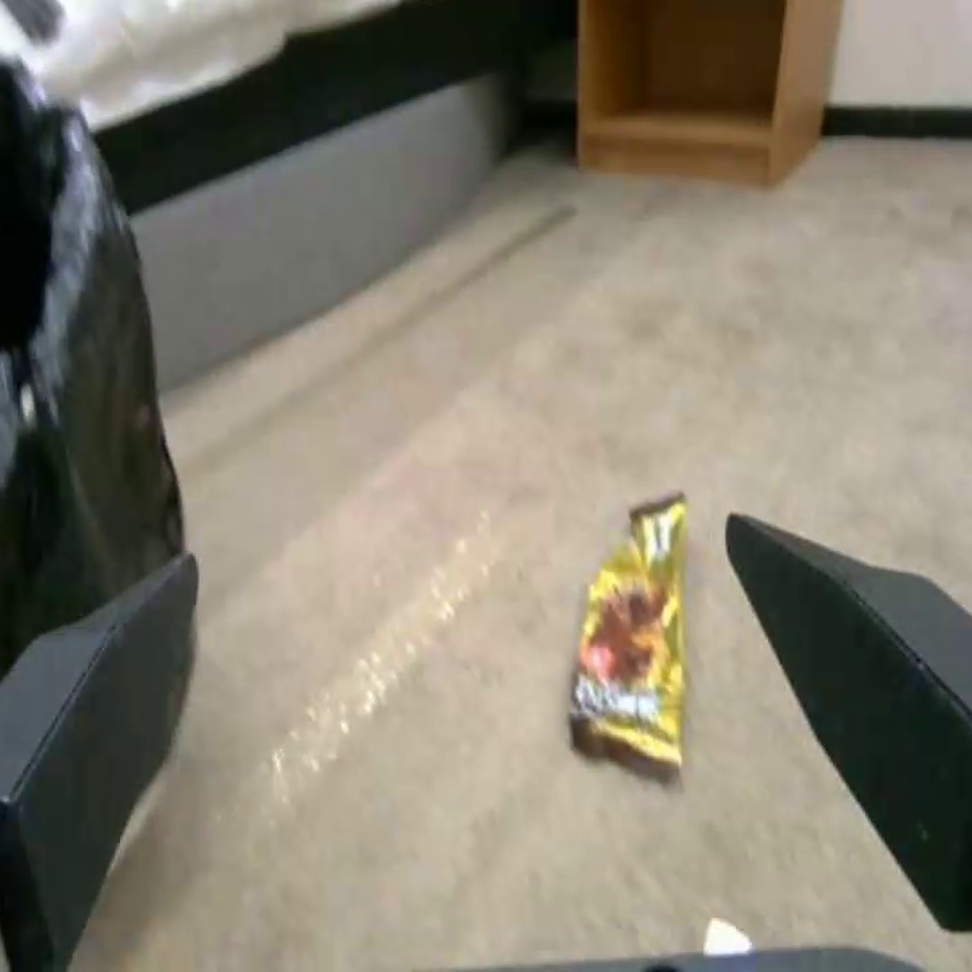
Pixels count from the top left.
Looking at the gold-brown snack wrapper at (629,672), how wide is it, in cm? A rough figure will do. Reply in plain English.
The physical width of the gold-brown snack wrapper at (629,672) comes out to 7 cm.
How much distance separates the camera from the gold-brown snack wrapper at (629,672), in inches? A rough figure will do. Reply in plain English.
The estimated depth of the gold-brown snack wrapper at (629,672) from the camera is 18 in.
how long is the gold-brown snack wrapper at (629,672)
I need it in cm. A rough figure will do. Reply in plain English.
Tip to tip, the gold-brown snack wrapper at (629,672) measures about 19 cm.
